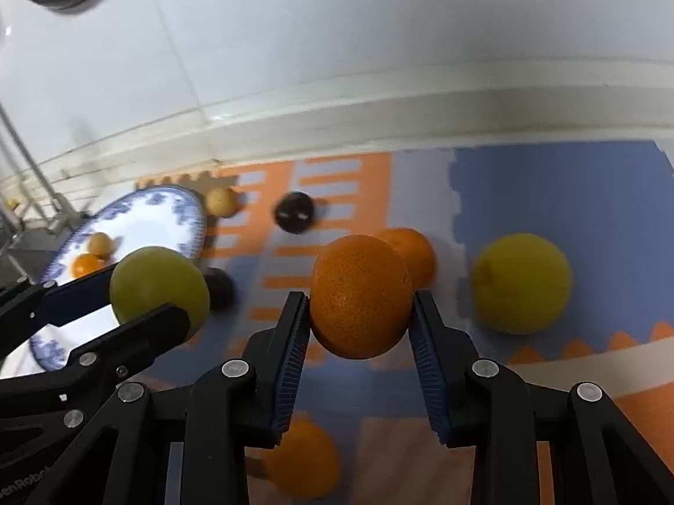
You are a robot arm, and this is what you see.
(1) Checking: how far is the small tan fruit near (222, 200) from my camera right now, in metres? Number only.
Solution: 0.27
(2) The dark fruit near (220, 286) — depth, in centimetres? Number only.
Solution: 20
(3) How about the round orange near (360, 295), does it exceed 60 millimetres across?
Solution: No.
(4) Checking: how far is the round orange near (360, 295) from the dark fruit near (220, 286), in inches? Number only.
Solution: 5
